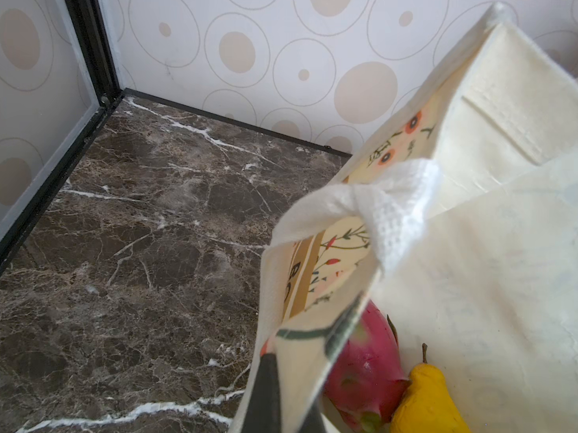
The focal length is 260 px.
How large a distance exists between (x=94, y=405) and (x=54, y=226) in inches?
7.52

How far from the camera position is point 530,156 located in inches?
5.22

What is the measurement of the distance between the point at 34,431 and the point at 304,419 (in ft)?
0.962

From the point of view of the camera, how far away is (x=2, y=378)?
0.225 meters

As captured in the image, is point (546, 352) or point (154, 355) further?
point (154, 355)

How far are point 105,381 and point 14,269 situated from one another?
15.0 cm

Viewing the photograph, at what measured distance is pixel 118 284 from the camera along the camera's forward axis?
290 mm

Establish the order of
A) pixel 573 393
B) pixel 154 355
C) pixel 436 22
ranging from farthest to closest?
pixel 436 22
pixel 154 355
pixel 573 393

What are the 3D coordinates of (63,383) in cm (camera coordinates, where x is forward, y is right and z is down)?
(23.5, -20.7, 14.4)

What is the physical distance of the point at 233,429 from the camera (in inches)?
5.43

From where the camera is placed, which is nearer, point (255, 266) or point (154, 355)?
point (154, 355)

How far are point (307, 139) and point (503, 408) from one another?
0.449 metres

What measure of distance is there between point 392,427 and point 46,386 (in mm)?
310

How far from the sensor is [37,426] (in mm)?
217

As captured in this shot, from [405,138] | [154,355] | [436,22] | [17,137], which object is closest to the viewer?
[405,138]

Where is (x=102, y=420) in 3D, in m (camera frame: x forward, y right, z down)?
(0.230, -0.168, 0.171)

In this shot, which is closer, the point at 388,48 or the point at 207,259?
the point at 207,259

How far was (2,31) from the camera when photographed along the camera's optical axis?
0.279 m

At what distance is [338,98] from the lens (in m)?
0.470

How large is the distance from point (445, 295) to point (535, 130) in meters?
0.196

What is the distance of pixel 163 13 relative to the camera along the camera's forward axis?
0.383m

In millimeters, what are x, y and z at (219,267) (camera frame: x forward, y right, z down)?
(333, -88, 61)

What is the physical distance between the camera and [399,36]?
1.294 ft
